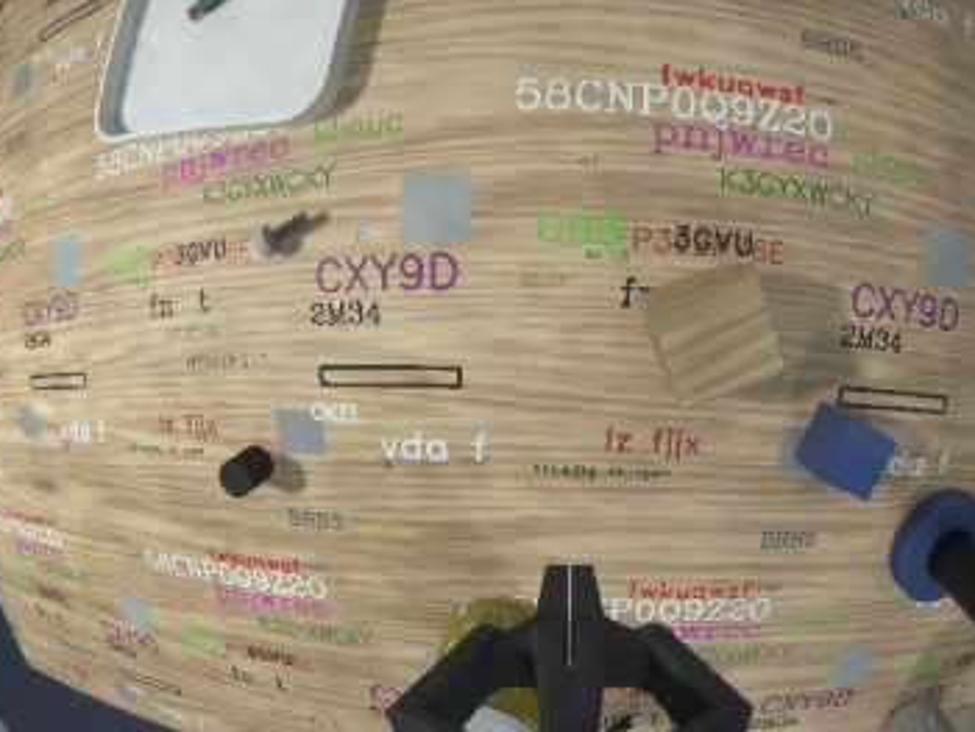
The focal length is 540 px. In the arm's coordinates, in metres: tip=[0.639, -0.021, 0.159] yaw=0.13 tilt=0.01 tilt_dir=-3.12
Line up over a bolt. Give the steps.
Bolt: pixel (274, 237)
Going straight down, the gripper lands at: (571, 428)
Offset right in the image ≈ -0.171 m
Offset up in the image ≈ 0.123 m
Image right, in the arm's axes = (cos(yaw), sin(yaw)) = (cos(0.13), sin(0.13)) = (0.992, 0.130)
Image up, in the arm's axes = (-sin(yaw), cos(yaw)) = (-0.130, 0.992)
Move = offset right · image right + offset up · image up = -0.171 · (0.992, 0.130) + 0.123 · (-0.130, 0.992) = (-0.186, 0.100) m
Goal = tip + move = (0.639, -0.021) + (-0.186, 0.100) = (0.453, 0.079) m
Distance to move = √((-0.186)² + 0.100²) = 0.211 m
Lined up to begin with (within 0.02 m)? 0.211 ≥ 0.02, so no
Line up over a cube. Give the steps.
Cube: pixel (711, 332)
Going straight down, the gripper lands at: (571, 428)
Offset right in the image ≈ 0.067 m
Offset up in the image ≈ 0.063 m
Image right, in the arm's axes = (cos(yaw), sin(yaw)) = (cos(0.13), sin(0.13)) = (0.992, 0.130)
Image up, in the arm's axes = (-sin(yaw), cos(yaw)) = (-0.130, 0.992)
Move = offset right · image right + offset up · image up = 0.067 · (0.992, 0.130) + 0.063 · (-0.130, 0.992) = (0.058, 0.071) m
Goal = tip + move = (0.639, -0.021) + (0.058, 0.071) = (0.697, 0.050) m
Distance to move = √(0.058² + 0.071²) = 0.092 m
Lined up to begin with (within 0.02 m)? 0.092 ≥ 0.02, so no
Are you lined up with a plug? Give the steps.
Plug: pixel (619, 727)
Going straight down, the gripper lands at: (571, 428)
Offset right in the image ≈ 0.038 m
Offset up in the image ≈ -0.244 m
Image right, in the arm's axes = (cos(yaw), sin(yaw)) = (cos(0.13), sin(0.13)) = (0.992, 0.130)
Image up, in the arm's axes = (-sin(yaw), cos(yaw)) = (-0.130, 0.992)
Move = offset right · image right + offset up · image up = 0.038 · (0.992, 0.130) + (-0.244) · (-0.130, 0.992) = (0.069, -0.237) m
Goal = tip + move = (0.639, -0.021) + (0.069, -0.237) = (0.708, -0.258) m
Distance to move = √(0.069² + (-0.237)²) = 0.247 m
Lined up (within 0.02 m)? 0.247 ≥ 0.02, so no
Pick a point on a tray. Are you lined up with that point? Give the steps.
Tray: pixel (254, 23)
Going straight down, the gripper lands at: (571, 428)
Offset right in the image ≈ -0.197 m
Offset up in the image ≈ 0.277 m
Image right, in the arm's axes = (cos(yaw), sin(yaw)) = (cos(0.13), sin(0.13)) = (0.992, 0.130)
Image up, in the arm's axes = (-sin(yaw), cos(yaw)) = (-0.130, 0.992)
Move = offset right · image right + offset up · image up = -0.197 · (0.992, 0.130) + 0.277 · (-0.130, 0.992) = (-0.231, 0.249) m
Goal = tip + move = (0.639, -0.021) + (-0.231, 0.249) = (0.408, 0.228) m
Distance to move = √((-0.231)² + 0.249²) = 0.340 m
Lined up (within 0.02 m)? 0.340 ≥ 0.02, so no
